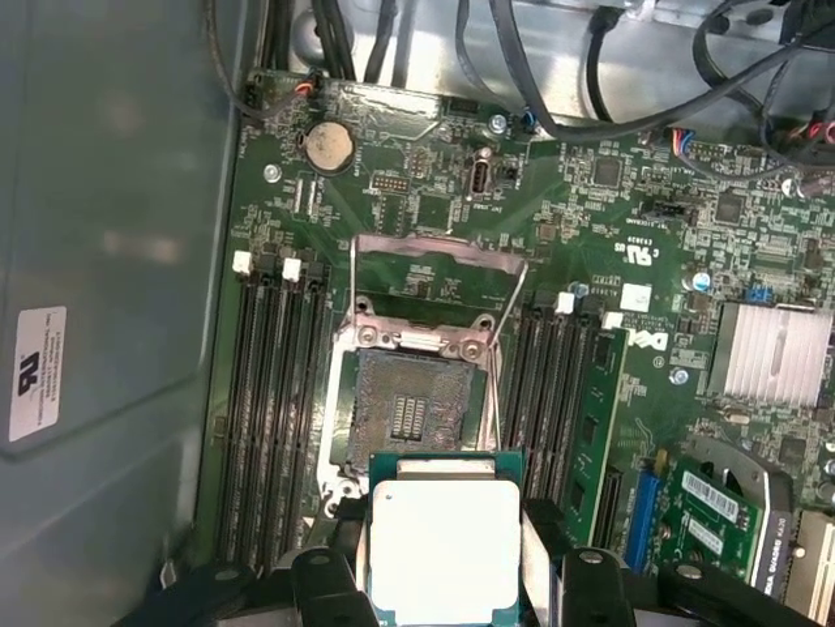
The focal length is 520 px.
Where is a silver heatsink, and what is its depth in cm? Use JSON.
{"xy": [770, 358], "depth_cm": 22.8}
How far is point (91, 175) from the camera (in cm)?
13.1
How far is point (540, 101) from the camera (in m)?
0.194
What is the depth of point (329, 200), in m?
0.229
